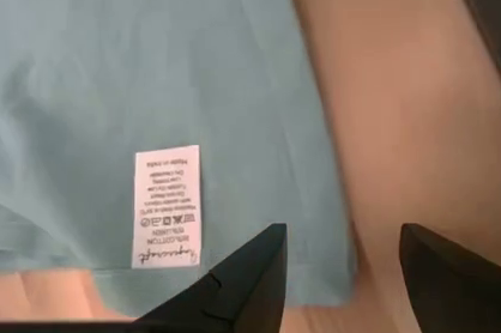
- Cropping away the half of the image with the part of the cloth at [106, 55], which half would be kept, right or left?
- right
- Which side of centre, right or left, is the only one the part of the cloth at [106, 55] is absent from?
- right
